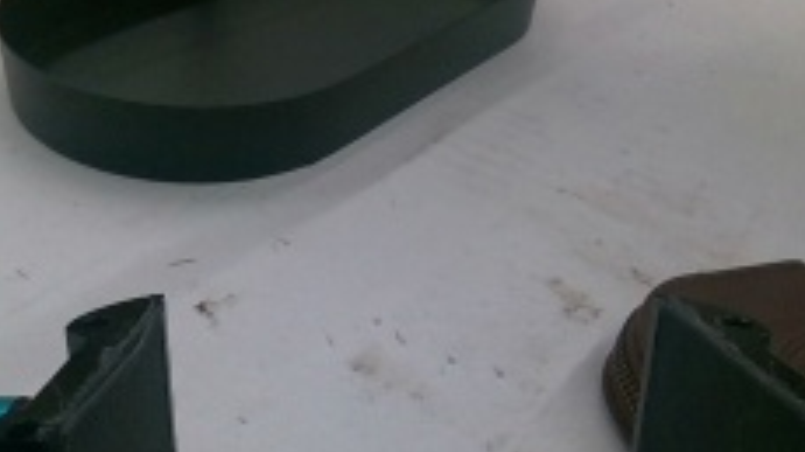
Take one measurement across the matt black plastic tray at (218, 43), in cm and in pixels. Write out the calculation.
Physical size ≈ 21.9 cm
Edges: (5, 50), (498, 50)
Apparent size = 498 - 5 = 493 px
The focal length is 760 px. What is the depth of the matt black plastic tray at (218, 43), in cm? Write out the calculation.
Distance = focal length · physical size / apparent size = 760 · 21.9 / 493 = 33.8 cm
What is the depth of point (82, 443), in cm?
7.9
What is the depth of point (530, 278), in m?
0.252
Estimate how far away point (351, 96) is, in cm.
28.6
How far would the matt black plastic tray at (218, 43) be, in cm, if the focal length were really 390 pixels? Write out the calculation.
Distance = focal length · physical size / apparent size = 390 · 21.9 / 493 = 17.3 cm
